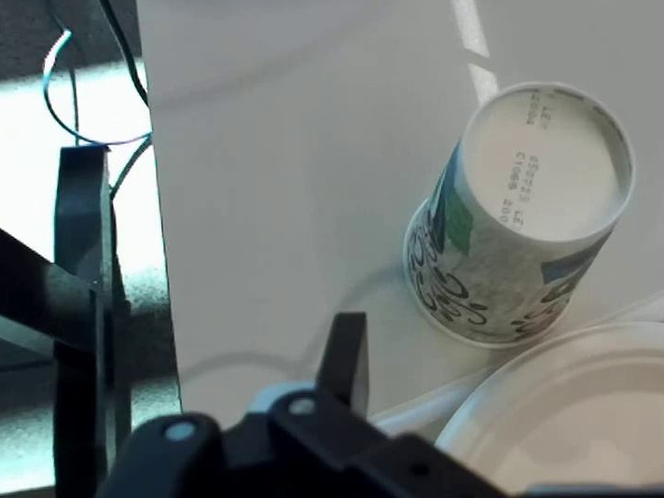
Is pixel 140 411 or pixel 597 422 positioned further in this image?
pixel 140 411

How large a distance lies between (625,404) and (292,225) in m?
0.18

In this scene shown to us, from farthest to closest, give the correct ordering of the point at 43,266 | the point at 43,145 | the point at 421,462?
the point at 43,145, the point at 43,266, the point at 421,462

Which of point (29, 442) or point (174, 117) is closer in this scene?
point (174, 117)

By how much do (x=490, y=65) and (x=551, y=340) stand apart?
15.7cm

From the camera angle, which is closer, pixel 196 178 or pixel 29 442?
pixel 196 178

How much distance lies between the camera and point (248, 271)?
13.10 inches

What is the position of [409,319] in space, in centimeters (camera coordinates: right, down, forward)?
(3.7, 3.4, 32.3)

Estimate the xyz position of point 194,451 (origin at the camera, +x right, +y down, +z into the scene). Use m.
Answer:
(-0.020, 0.030, 0.106)

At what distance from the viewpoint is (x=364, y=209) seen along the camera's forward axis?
1.117 ft

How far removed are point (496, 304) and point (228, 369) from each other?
0.419 feet

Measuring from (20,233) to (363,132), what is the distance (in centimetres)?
101.9

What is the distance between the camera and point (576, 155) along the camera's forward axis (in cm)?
22.4

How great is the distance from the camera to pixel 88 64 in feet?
4.35

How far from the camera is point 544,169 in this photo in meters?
0.22

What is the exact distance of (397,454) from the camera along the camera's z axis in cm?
9.4

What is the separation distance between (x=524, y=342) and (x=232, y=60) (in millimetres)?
209

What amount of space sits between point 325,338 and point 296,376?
0.02 meters

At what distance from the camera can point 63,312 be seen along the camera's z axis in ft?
3.11

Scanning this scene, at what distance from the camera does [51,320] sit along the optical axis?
91.0 cm

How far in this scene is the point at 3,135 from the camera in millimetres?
1286

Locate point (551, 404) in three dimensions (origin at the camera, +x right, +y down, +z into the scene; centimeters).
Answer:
(9.8, 7.0, 29.5)

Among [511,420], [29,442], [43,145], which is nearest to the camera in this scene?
[511,420]
